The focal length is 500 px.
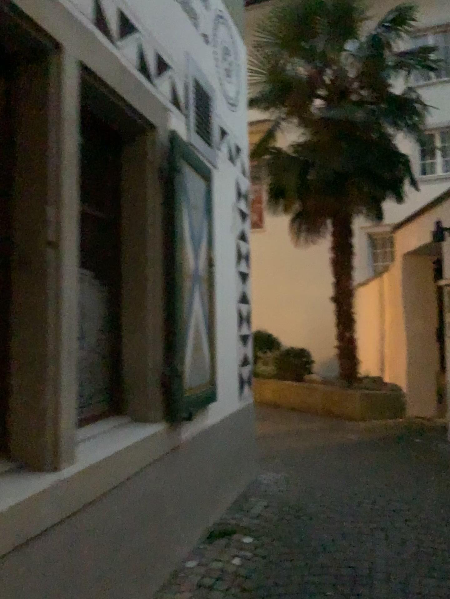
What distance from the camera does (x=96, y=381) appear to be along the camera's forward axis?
2502 millimetres

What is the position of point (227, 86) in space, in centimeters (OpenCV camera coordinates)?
(3, -166, 405)

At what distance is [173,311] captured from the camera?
8.88 ft

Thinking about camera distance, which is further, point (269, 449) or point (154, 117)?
point (269, 449)

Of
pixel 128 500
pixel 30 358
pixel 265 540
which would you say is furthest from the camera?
pixel 265 540

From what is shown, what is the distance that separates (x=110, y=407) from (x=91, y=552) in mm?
769

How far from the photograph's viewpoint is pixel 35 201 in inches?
71.4

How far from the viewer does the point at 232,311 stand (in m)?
3.88

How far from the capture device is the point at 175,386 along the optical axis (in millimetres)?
2695

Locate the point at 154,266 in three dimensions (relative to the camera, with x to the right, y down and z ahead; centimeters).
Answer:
(-36, -14, 262)

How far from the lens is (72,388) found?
184 centimetres

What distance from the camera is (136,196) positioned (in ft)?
8.53

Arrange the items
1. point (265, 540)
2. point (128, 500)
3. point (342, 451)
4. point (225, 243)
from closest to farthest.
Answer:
point (128, 500)
point (265, 540)
point (225, 243)
point (342, 451)

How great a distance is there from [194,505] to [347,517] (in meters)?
1.03

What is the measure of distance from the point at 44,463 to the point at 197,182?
6.18ft

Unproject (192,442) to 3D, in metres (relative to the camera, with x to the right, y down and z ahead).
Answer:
(-0.19, 0.87, 2.92)

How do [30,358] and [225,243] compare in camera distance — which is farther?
[225,243]

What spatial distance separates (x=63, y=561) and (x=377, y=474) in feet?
9.90

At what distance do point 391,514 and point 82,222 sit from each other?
8.74 ft

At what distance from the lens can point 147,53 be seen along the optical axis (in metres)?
2.57

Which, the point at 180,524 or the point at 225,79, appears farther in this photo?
the point at 225,79

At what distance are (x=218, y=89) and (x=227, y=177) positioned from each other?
25.7 inches

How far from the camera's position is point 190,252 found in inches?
114
